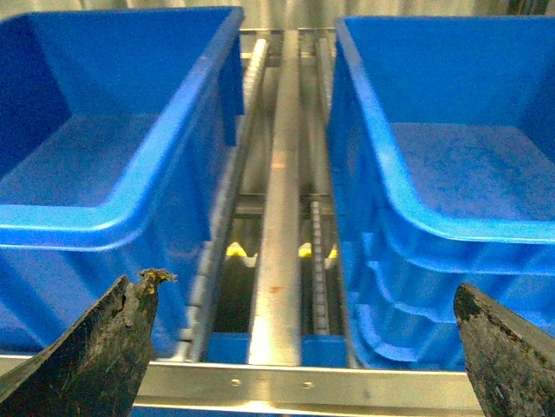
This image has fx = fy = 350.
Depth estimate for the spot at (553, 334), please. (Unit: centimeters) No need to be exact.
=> Around 21 cm
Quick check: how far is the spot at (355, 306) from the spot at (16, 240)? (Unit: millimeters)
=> Around 249 mm
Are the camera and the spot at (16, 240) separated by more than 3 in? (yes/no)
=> Yes
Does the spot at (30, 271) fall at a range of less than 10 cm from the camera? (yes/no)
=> No
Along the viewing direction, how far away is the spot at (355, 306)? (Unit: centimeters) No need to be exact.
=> Around 30 cm
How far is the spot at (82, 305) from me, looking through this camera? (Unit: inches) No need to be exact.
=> Around 9 in
